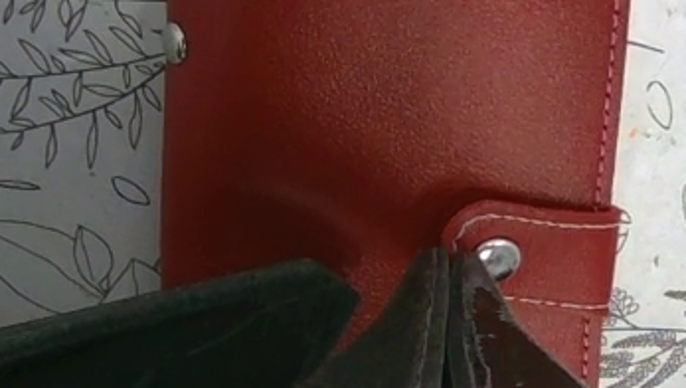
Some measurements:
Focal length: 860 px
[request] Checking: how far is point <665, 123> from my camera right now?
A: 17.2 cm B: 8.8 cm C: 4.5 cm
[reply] A
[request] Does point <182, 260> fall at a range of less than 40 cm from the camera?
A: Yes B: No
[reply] A
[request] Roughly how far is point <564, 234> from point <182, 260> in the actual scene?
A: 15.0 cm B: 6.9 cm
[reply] B
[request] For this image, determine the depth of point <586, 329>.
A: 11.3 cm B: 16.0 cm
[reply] B
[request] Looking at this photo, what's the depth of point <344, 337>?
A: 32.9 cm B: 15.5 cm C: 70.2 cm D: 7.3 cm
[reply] B
